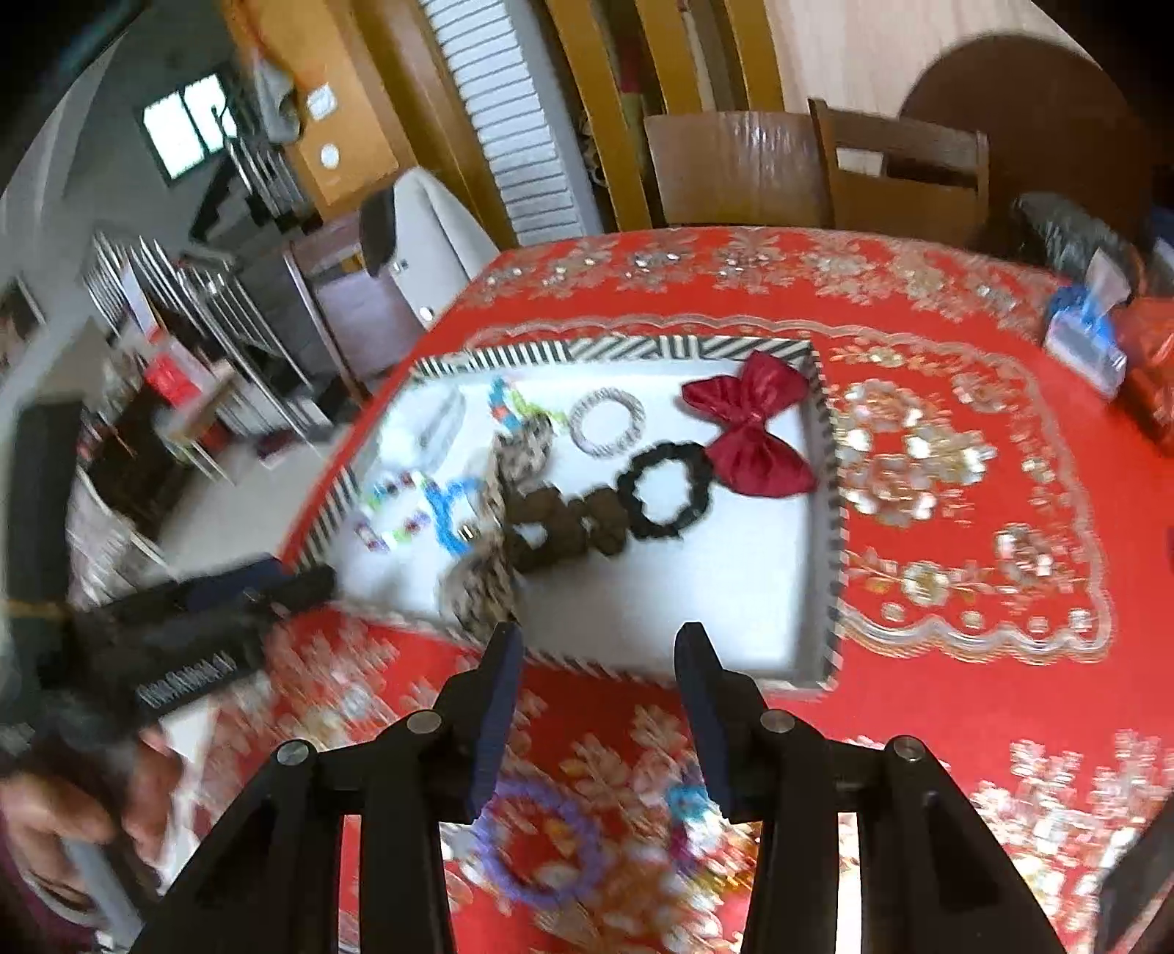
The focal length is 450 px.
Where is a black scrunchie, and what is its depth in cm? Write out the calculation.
Location: (690, 455)
Edges: (623, 505), (713, 474)
Size in pixels = √((713 - 623)² + (505 - 474)²) = 95 px
True size ≈ 5.5 cm
Distance = focal length × true size / size in pixels = 450 × 5.5 / 95 = 26.1 cm
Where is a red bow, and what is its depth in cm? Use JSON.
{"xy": [752, 461], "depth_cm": 24.5}
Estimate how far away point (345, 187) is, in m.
0.810
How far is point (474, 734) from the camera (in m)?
0.077
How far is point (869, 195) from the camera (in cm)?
56.4
